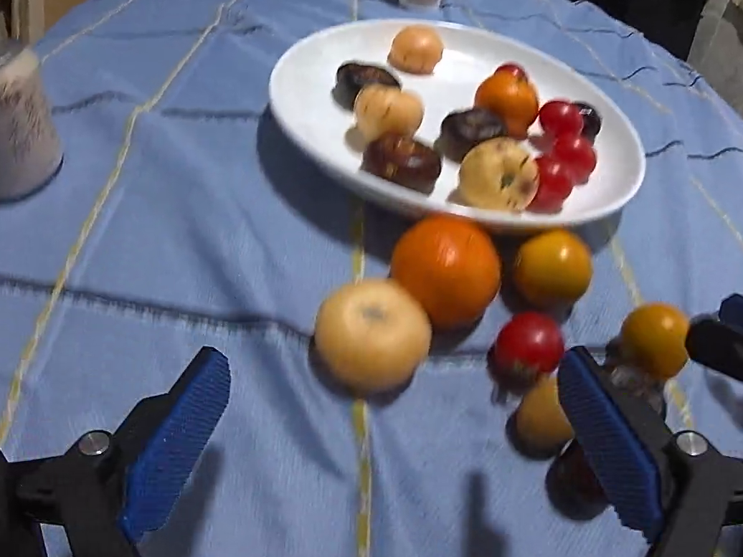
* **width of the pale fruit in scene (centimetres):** 4
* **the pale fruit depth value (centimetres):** 15
